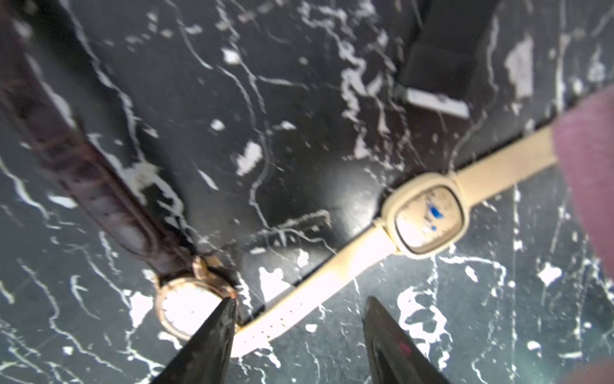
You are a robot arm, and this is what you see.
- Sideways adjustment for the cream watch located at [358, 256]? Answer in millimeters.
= 27 right
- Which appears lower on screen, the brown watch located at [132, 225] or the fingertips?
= the fingertips
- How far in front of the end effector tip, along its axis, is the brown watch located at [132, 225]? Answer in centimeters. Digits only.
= 1.4
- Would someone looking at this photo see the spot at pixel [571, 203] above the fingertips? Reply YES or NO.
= YES
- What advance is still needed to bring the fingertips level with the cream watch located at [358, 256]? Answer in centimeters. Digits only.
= 1.6
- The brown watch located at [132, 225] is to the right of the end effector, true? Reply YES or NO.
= NO
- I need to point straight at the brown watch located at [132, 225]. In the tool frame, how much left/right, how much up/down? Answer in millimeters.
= 74 left, 33 up
